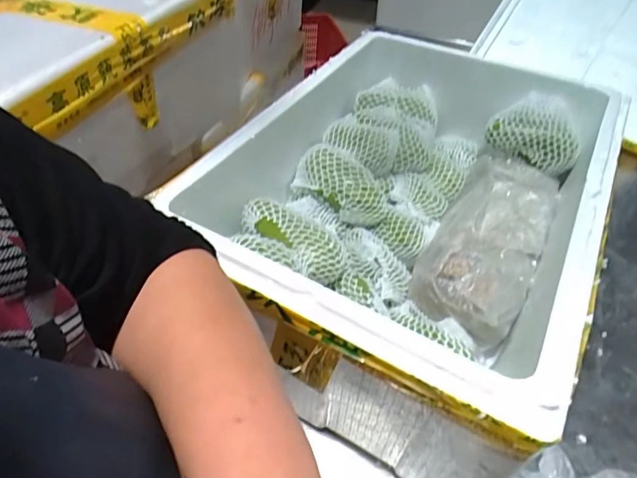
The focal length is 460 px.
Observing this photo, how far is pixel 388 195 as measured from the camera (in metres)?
0.662

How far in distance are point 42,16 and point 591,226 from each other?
2.069 ft

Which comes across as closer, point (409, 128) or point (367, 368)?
point (367, 368)

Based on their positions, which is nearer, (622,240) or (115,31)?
(115,31)

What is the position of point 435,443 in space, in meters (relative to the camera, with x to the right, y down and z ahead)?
(0.093, 0.163, 0.371)

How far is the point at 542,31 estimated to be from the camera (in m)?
1.029

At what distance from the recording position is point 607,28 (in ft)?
3.286

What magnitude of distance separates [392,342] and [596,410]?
1.099 feet

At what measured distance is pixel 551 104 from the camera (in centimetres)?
66.1

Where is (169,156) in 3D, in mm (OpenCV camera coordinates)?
(-228, -125, 689)

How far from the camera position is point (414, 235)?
1.958 ft

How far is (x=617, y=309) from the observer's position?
62.2 cm

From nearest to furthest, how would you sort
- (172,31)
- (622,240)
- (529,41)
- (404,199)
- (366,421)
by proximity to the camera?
(366,421) → (172,31) → (404,199) → (622,240) → (529,41)

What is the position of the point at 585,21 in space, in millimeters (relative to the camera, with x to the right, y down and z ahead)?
(567, -465, 1006)

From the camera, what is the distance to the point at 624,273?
673 mm

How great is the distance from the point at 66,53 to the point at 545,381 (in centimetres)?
54.2

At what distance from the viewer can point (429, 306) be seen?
0.512 meters

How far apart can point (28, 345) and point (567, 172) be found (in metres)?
0.682

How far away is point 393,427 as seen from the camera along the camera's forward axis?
392mm

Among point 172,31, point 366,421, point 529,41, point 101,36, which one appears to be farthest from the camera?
point 529,41

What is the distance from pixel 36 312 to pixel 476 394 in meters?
0.271

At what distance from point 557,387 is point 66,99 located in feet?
1.684

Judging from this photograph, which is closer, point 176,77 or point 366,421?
point 366,421
